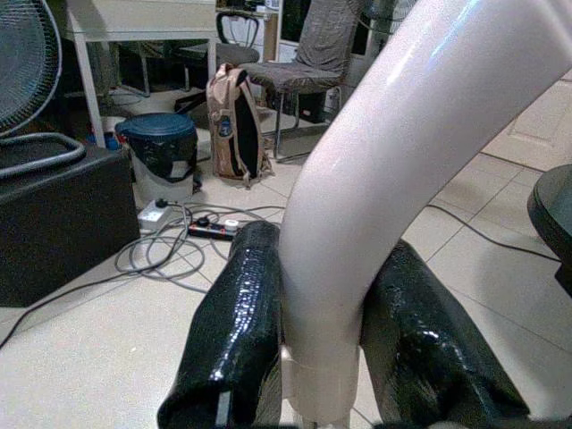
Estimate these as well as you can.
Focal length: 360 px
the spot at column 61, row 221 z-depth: 0.897 meters.
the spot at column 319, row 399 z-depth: 0.095 meters.
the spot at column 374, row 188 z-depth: 0.061 meters.
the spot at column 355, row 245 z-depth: 0.065 meters.
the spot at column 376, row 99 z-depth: 0.060 meters.
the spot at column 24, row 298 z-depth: 0.879 meters.
